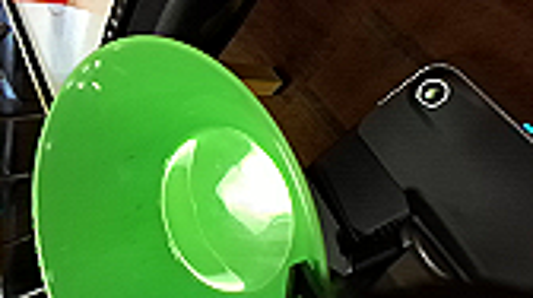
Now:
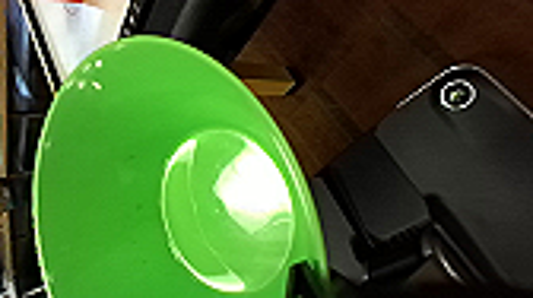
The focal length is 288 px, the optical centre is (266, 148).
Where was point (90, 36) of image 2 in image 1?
[75, 37]
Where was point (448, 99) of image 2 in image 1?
[425, 96]
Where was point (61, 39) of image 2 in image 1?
[47, 40]
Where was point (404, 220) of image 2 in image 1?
[386, 214]
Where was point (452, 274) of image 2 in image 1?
[429, 264]
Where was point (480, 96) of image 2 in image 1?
[455, 95]
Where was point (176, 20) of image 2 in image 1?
[157, 21]
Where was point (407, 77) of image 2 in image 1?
[389, 76]
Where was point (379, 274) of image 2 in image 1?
[362, 267]
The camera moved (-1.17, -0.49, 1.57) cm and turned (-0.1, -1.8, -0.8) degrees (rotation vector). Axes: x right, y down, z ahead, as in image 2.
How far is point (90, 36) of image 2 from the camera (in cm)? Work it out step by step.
Same point in image 1: (75, 37)
Lens distortion: small
Corrected for the turn = (75, 37) rotated by (0.1, 1.8, 0.8) degrees = (89, 36)
Disparity in x = 89 - 90 = -1 px, too small to triangulate
Depth ≈ 44.6 cm
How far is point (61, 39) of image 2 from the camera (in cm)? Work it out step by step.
Same point in image 1: (47, 40)
Lens distortion: small
Corrected for the turn = (47, 40) rotated by (0.1, 1.8, 0.8) degrees = (62, 39)
Disparity in x = 62 - 61 = 1 px, too small to triangulate
Depth ≈ 53.5 cm
